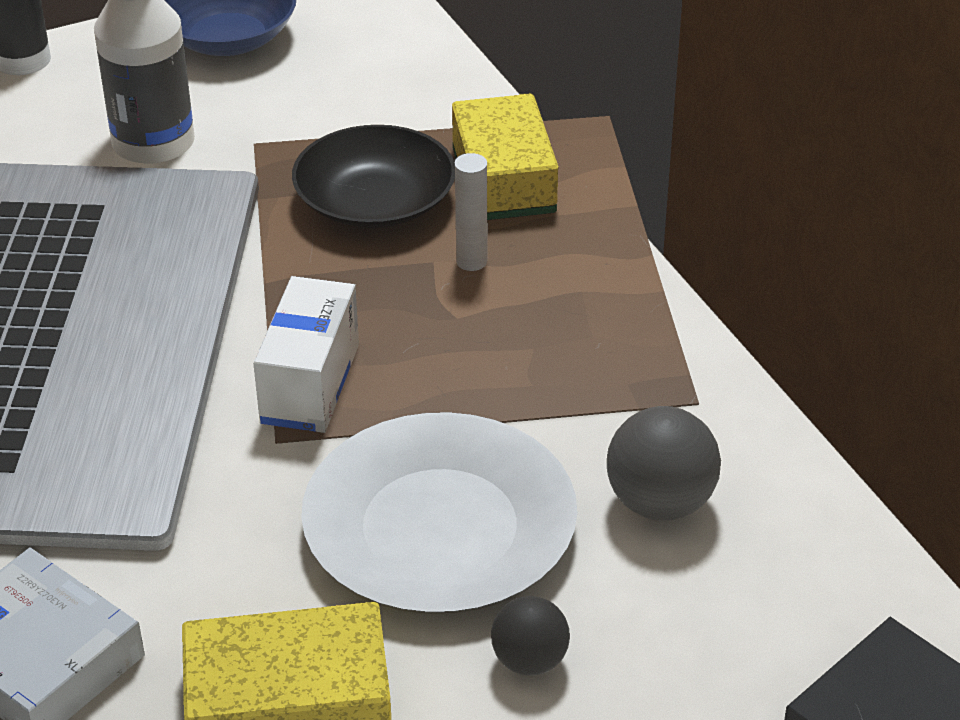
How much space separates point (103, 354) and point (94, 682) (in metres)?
0.266

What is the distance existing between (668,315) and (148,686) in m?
0.433

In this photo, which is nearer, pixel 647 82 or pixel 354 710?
pixel 354 710

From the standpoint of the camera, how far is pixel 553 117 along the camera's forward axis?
8.502 ft

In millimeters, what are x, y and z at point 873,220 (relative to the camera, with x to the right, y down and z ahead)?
(334, -118, 1657)

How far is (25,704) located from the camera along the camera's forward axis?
3.326 feet

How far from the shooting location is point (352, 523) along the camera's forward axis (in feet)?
3.741

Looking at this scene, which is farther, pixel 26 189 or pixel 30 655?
pixel 26 189

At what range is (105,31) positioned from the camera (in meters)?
1.360

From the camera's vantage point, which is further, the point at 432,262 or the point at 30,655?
the point at 432,262

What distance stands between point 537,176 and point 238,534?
355 millimetres

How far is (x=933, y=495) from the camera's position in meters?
1.701

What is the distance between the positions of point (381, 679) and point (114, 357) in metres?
0.332

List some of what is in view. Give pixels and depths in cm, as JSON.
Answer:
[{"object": "cylinder", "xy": [471, 211], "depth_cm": 129.0}, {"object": "box", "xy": [306, 354], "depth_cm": 118.2}]

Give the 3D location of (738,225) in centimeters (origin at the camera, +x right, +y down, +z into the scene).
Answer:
(24.9, -13.0, 188.2)

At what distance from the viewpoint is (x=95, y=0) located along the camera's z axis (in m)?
2.817

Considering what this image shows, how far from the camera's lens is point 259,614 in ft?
3.454

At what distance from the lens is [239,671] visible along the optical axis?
102.3 cm
